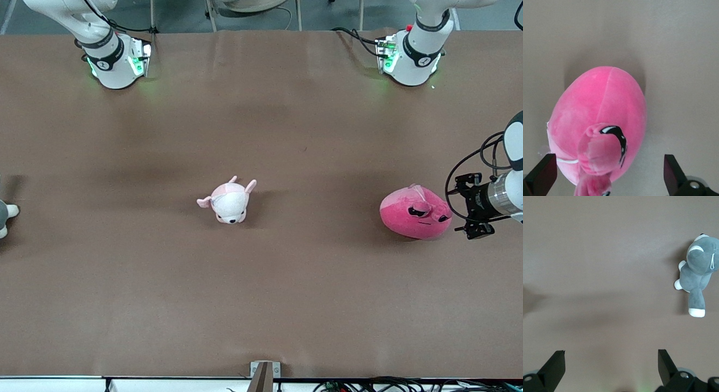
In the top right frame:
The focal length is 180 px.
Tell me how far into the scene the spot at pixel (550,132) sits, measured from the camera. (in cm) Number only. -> 25.1
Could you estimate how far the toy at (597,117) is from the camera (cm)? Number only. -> 22.4
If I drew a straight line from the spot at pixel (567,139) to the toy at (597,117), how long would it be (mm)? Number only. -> 48
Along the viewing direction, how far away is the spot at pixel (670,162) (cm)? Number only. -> 13.5
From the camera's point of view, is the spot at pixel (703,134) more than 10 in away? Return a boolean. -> true
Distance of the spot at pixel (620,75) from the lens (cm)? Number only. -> 26.8
